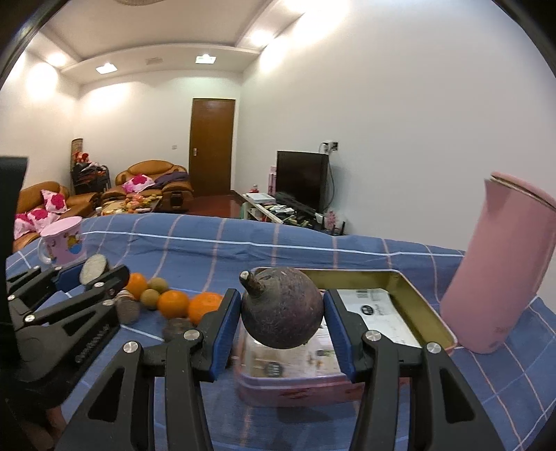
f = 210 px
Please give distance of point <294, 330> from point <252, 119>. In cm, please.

It's about 366.7 cm.

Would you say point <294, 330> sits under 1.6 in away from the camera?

No.

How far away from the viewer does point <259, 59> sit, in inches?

About 105.4 in.

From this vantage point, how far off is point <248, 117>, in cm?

The camera is 325.0 cm from point <248, 117>.

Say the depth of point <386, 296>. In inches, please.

The camera is 10.7 in from point <386, 296>.

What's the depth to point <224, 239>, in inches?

12.6 in.

